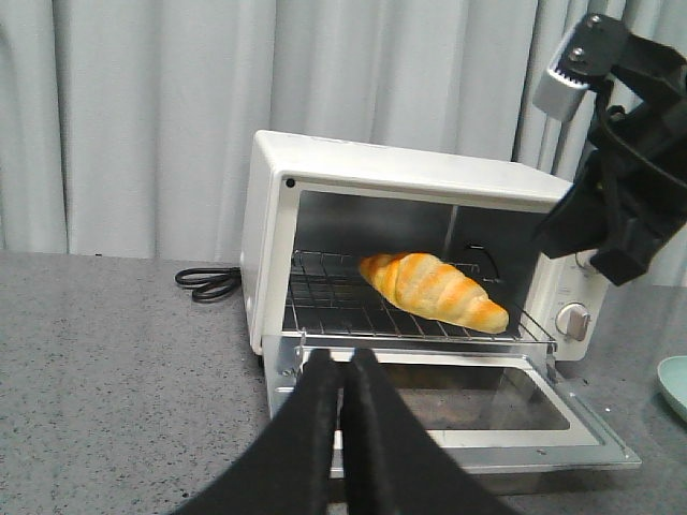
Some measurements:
Between the point at (587, 395) and the point at (333, 263), the one that comes first in depth is the point at (587, 395).
Between the point at (496, 155) and the point at (537, 287), the one lying at greater depth is the point at (496, 155).
The point at (449, 233) appears at a camera distance of twenty-eight inches.
